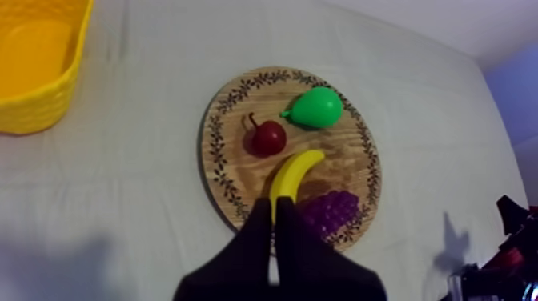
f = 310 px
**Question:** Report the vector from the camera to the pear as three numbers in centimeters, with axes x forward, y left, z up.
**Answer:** [48.3, -7.8, 6.9]

